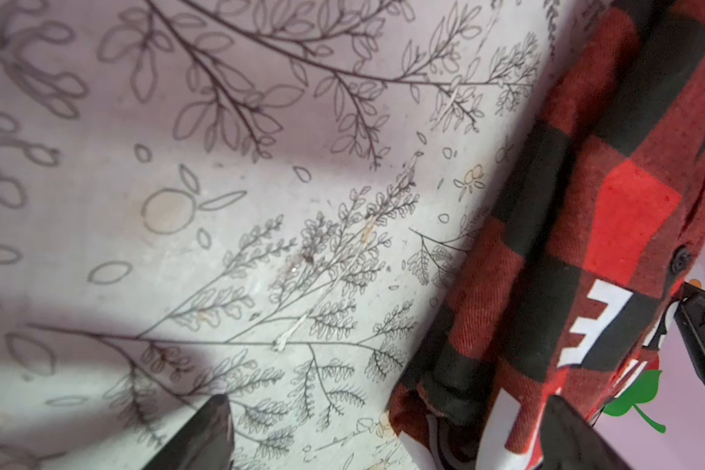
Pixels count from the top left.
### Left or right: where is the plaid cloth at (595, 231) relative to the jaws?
right

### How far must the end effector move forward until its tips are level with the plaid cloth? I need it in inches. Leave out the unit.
2

